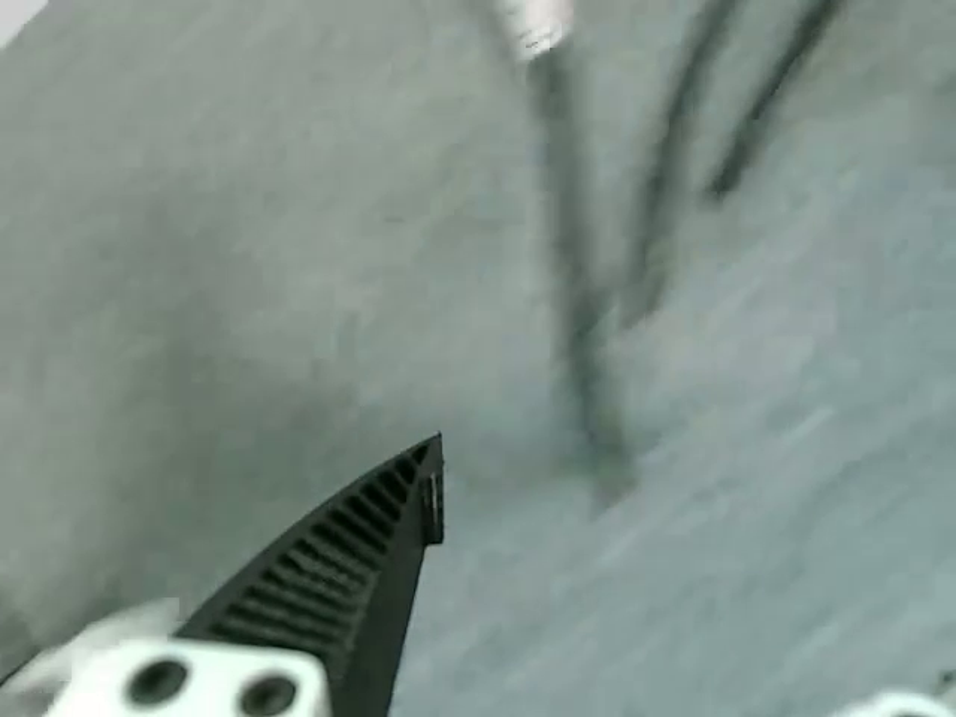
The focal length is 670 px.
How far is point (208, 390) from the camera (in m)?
0.24
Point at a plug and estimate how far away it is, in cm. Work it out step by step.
Pixel: (531, 24)
Opposite edges: (508, 31), (569, 31)
Size in pixels = 569 - 508 = 61 px
True size ≈ 1.8 cm
Depth = focal length · true size / size in pixels = 670 · 1.8 / 61 = 19.8 cm
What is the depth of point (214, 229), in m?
0.24
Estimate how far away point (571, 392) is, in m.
0.20
